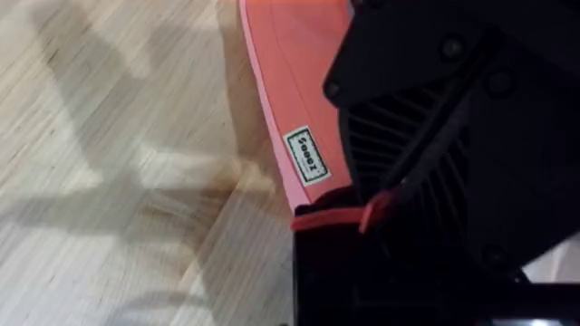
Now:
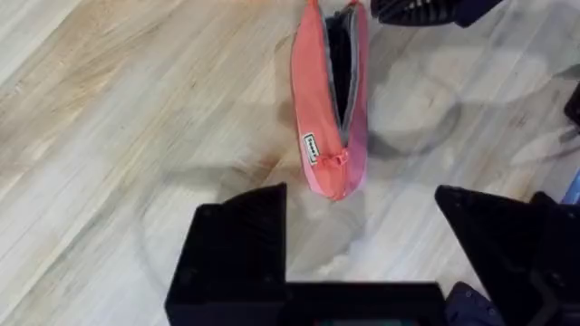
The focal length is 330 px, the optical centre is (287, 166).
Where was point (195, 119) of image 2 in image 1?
[59, 121]
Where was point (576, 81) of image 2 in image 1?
out of view
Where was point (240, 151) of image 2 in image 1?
[161, 176]
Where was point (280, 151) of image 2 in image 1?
[236, 170]
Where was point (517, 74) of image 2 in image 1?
hidden
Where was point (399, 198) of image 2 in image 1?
hidden
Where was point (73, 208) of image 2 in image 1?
out of view
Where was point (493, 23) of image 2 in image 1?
out of view
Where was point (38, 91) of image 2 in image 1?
out of view
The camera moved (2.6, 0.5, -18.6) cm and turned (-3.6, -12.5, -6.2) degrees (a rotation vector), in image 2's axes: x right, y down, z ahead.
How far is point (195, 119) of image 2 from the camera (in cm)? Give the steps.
Same point in image 1: (59, 121)
Lens distortion: small
With the camera's turn undone = (59, 121) rotated by (3.6, 12.5, 6.2) degrees = (157, 87)
Disparity in x = 157 - 195 = -38 px
Pixels from centre = 157 - 287 = -130 px
Depth = (focal length * move right - pixels from centre * move ahead) / disparity = (330 * 2.6 - (-130) * (-18.6)) / (-38) = (858 - 2418) / (-38) = -1560 / (-38) = 41.1 cm
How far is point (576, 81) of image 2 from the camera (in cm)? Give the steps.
Same point in image 1: out of view, so can't triangulate
Depth by eye: about 49.8 cm
